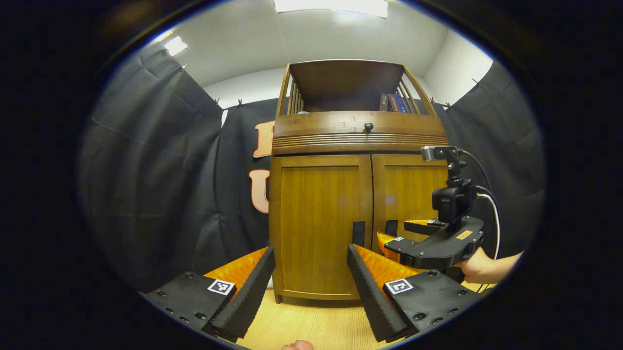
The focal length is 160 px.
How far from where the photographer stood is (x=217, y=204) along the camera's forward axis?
3.132 feet

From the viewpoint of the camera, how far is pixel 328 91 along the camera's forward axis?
768mm

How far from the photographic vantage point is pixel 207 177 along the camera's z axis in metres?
0.929

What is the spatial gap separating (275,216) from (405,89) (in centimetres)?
84.3

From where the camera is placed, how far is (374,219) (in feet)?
1.214

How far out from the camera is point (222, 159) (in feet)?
3.407

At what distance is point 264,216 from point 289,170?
0.696 m

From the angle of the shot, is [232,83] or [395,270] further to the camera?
[232,83]

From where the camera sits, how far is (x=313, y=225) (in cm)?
39.6

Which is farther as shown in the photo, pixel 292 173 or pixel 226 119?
pixel 226 119

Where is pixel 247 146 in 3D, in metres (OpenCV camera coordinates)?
(-0.450, -0.259, 1.037)

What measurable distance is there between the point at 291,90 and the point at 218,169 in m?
0.812

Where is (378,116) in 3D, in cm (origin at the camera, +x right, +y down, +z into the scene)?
(21.0, -21.2, 41.2)

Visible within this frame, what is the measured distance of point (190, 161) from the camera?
78.8cm

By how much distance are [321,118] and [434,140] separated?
37.4cm

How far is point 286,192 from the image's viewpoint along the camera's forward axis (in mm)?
419

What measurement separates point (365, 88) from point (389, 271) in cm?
92.7

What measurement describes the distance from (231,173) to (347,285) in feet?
3.467

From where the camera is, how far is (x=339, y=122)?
1.412 feet

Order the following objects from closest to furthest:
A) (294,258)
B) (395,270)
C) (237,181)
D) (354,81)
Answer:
(395,270), (294,258), (354,81), (237,181)

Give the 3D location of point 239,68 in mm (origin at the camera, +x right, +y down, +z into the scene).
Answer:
(-934, -1631, 1387)

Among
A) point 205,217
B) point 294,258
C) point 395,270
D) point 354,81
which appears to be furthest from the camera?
point 205,217

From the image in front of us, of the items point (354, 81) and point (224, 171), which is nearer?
point (354, 81)
